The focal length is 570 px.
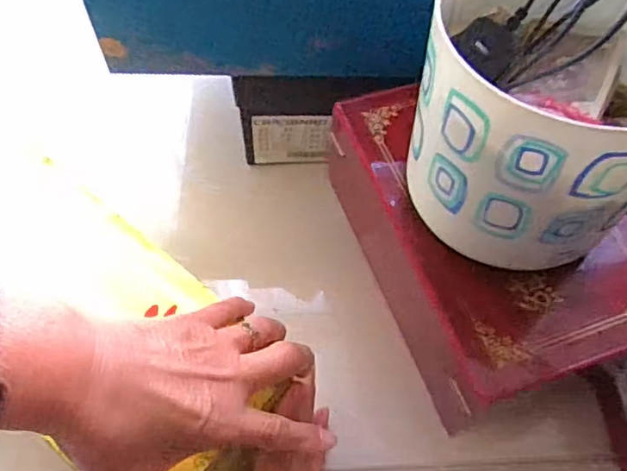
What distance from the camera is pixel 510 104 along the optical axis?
229 millimetres

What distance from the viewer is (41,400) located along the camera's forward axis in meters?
0.22

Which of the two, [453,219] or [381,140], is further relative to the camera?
[381,140]

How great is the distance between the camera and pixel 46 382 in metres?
0.22

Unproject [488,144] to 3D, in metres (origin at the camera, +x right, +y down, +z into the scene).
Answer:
(0.075, -0.039, 0.247)

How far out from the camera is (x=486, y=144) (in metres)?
0.25

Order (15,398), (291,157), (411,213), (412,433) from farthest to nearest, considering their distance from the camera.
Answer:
(291,157) > (412,433) > (411,213) > (15,398)

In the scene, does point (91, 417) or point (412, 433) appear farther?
point (412, 433)

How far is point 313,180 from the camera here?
534 mm

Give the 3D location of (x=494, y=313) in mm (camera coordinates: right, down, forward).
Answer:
(101, 43, 311)

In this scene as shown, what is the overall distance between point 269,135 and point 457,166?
0.874 ft

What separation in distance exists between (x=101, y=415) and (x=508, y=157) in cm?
20.4

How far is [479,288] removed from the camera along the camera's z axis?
31.8 cm

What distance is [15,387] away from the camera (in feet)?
0.68

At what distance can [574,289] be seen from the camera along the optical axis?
31.7cm

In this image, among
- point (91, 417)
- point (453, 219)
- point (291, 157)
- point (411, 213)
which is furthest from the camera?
point (291, 157)

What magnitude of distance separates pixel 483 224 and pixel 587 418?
28.9cm

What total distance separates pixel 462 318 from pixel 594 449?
251 mm

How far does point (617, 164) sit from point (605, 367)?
0.773ft

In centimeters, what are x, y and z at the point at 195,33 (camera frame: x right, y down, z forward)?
(-8.2, -14.0, 41.5)

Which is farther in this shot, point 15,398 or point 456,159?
point 456,159

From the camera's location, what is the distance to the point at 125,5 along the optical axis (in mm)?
389

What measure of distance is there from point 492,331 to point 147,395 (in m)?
0.18
